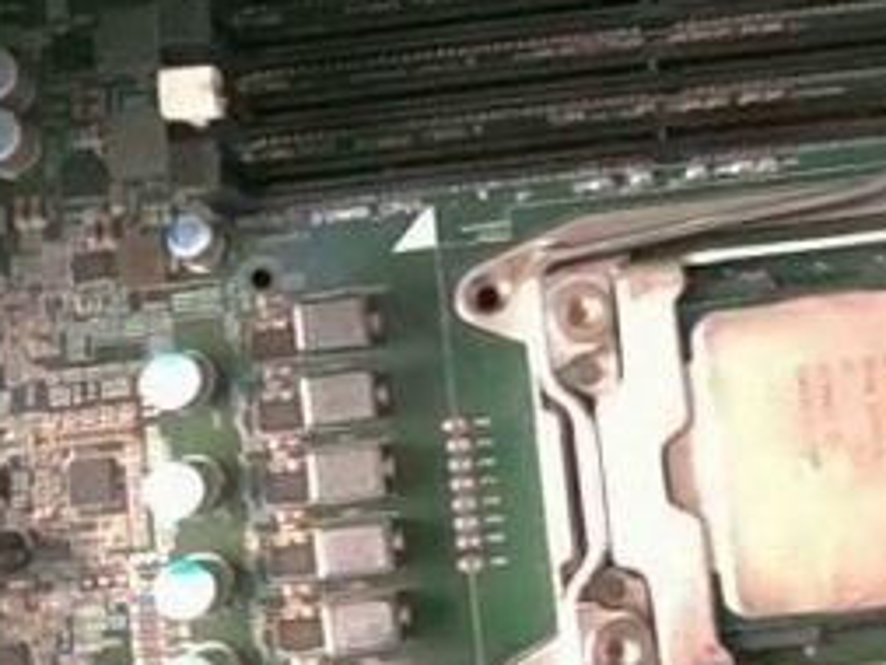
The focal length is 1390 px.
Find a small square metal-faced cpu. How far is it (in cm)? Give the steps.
Position in the image: (842, 407)
Edge pixels: (823, 297), (864, 609)
Size in pixels = √((864 - 823)² + (609 - 297)²) = 315 px
Physical size ≈ 4.2 cm
Distance from the camera = focal length × physical size / size in pixels = 1390 × 4.2 / 315 = 18.5 cm
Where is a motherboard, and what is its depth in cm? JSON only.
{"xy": [313, 379], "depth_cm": 19.1}
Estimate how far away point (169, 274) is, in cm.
20.0
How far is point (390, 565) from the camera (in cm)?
18.8
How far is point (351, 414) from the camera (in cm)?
19.0
